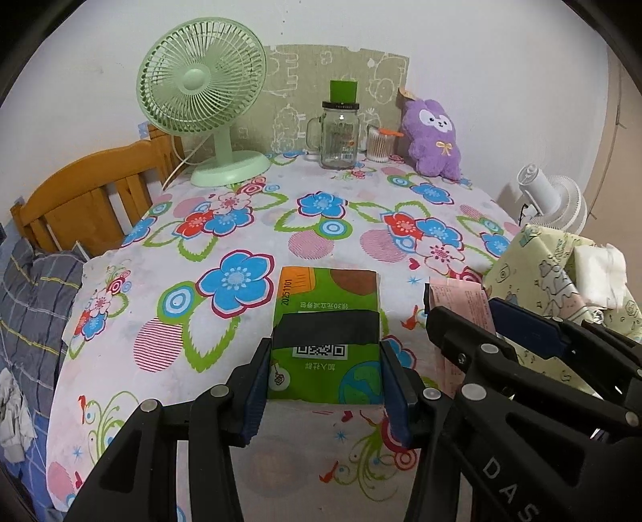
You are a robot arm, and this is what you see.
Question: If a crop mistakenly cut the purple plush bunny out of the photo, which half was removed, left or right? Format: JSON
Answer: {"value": "right"}

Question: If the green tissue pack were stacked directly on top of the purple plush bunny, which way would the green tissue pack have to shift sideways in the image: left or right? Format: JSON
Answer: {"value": "right"}

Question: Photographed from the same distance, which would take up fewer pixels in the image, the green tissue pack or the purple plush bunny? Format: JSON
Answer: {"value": "the green tissue pack"}

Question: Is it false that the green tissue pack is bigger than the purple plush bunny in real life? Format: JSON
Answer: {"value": "yes"}

